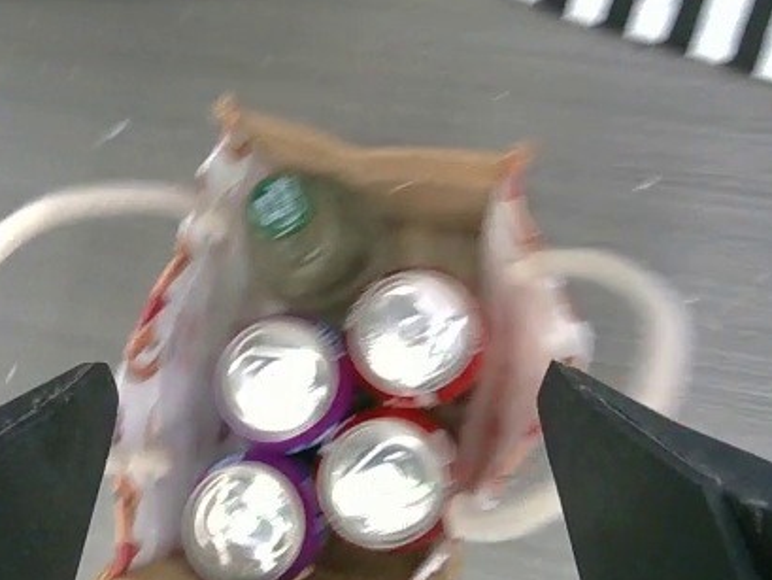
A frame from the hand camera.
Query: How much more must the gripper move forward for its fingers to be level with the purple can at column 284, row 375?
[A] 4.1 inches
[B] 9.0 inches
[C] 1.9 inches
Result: A
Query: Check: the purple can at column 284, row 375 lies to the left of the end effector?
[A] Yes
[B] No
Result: A
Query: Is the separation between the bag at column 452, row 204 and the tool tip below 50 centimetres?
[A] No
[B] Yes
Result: B
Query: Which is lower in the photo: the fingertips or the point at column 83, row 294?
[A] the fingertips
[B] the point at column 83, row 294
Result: A
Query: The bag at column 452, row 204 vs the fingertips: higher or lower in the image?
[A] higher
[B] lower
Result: A
